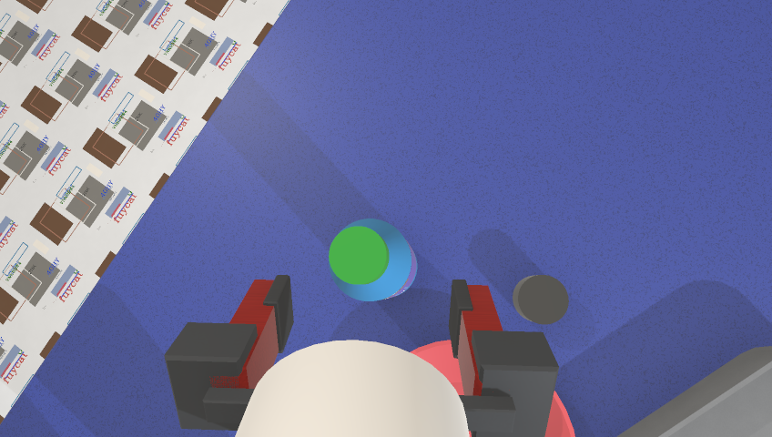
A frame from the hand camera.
how much do we translate the arm in the plane perpendicular to the gripper's axis to target the surface at (544, 320)
(Unit: cm) Just the number. Count left and up as positive.
=> [-11.4, -8.4]
Is the cylinder at pixel (541, 299) to the gripper's left or to its right?
=> right
What move in the plane normal to the approach direction makes the tool tip face the surface at (524, 140) head-on, in cm? Just the number. Count left and up as positive.
=> [-11.0, +2.1]
Say the depth of the bottle at pixel (370, 259). (Unit: cm) Just the number.
=> 22.9
Where does the surface at (436, 184) sit laterally compared with the fingertips, in cm? Just the number. Count left as positive.
=> -4.1
